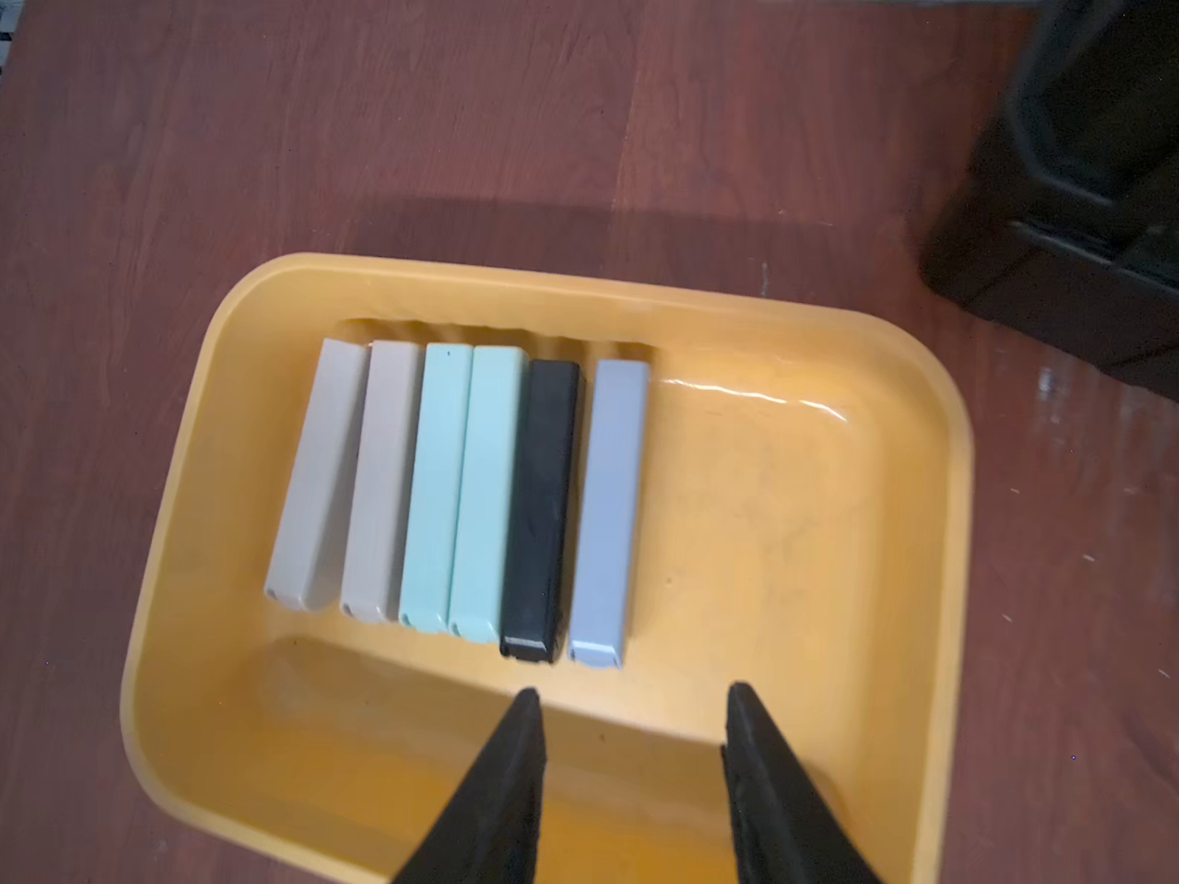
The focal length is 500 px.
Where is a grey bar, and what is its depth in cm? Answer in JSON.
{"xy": [621, 379], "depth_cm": 24.9}
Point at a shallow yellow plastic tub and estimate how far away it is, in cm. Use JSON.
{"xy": [306, 728], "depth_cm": 28.2}
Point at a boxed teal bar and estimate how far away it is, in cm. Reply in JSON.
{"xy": [449, 357], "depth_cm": 26.5}
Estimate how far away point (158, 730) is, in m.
0.241
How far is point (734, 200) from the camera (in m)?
0.294
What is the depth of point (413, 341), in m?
0.298
